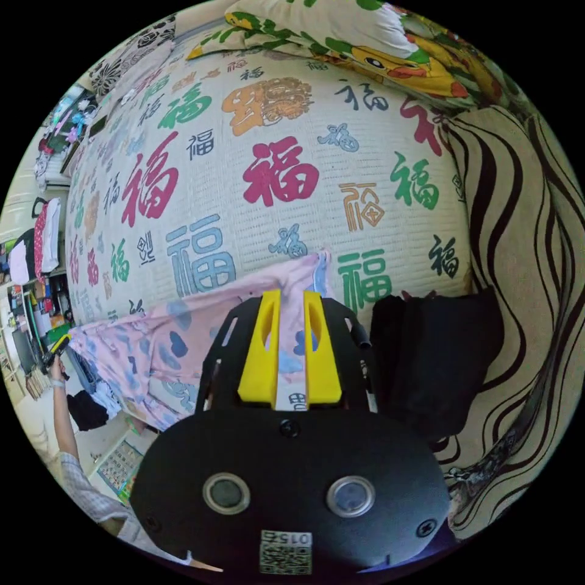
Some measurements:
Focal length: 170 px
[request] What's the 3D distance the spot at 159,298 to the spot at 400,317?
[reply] 40.2 centimeters.
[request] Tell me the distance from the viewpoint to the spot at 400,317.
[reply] 19.6 centimeters.
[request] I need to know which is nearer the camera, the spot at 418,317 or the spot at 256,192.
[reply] The spot at 418,317.
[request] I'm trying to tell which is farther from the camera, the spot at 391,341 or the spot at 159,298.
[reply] The spot at 159,298.
